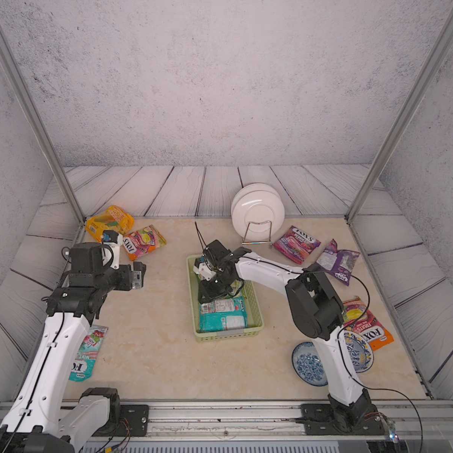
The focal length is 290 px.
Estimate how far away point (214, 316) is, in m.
0.911
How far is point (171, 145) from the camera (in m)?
1.019
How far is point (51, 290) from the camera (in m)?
1.051
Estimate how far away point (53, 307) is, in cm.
50.8
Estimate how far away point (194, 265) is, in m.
0.943
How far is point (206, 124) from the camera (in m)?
0.953
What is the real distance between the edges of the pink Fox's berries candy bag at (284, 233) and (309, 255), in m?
0.126
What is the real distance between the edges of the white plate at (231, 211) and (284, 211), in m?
0.199
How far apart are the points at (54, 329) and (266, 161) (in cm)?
87.5
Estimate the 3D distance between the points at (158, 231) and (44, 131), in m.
0.529
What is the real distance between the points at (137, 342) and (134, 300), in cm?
14.3
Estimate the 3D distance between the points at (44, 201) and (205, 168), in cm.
58.5
